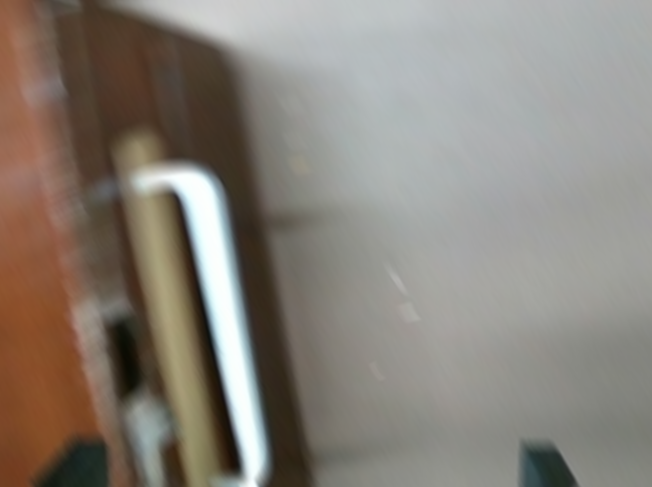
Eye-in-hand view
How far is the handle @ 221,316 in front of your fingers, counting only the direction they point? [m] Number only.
0.165
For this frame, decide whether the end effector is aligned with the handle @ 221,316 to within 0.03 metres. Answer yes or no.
No.
